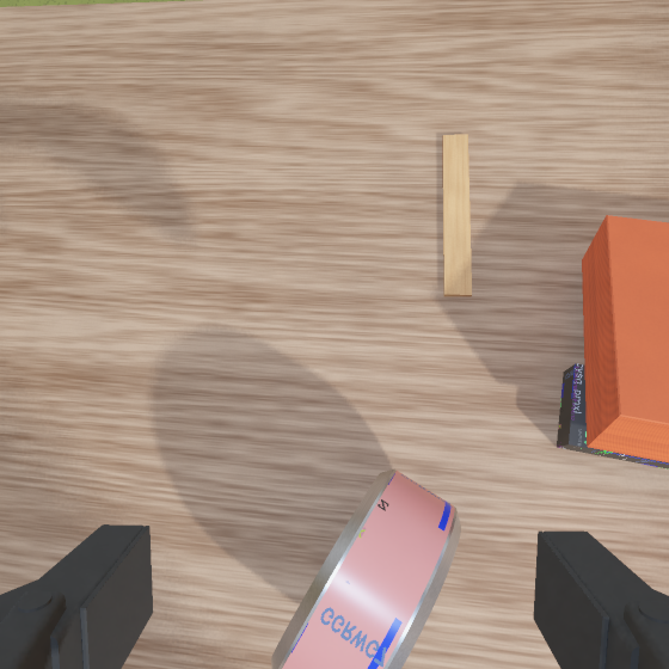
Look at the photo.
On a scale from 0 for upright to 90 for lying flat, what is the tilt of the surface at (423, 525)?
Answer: 42°
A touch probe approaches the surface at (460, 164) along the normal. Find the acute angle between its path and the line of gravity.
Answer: 0°
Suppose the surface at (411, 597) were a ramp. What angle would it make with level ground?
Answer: 15°
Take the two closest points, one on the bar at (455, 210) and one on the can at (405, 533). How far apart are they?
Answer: 3.9 inches
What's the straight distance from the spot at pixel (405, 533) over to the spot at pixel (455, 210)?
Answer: 7.0 inches
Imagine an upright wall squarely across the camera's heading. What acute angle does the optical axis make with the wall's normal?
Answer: 72°
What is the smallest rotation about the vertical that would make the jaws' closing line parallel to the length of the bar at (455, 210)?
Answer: 88°
